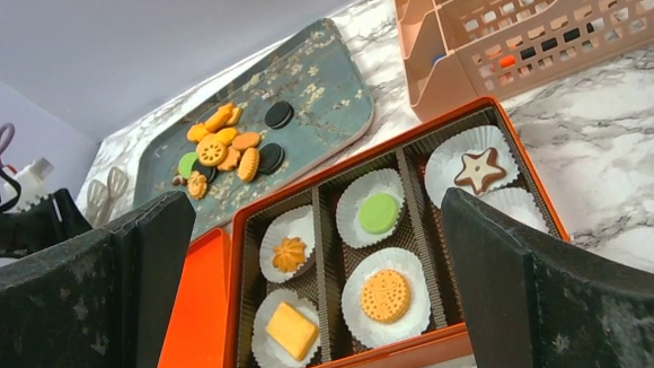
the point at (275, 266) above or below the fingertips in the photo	below
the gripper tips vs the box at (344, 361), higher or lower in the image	higher
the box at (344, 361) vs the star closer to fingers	the box
